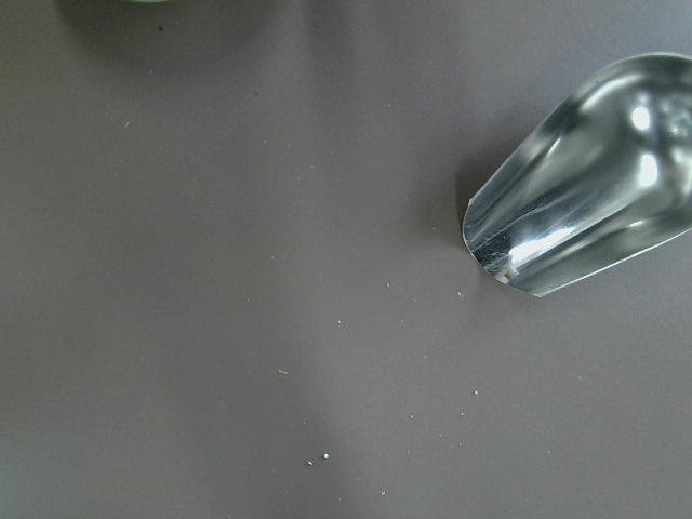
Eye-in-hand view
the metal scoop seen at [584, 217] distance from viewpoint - 28.1 centimeters
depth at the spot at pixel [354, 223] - 30.0 centimeters
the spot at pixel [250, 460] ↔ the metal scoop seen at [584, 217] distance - 24.9 centimeters
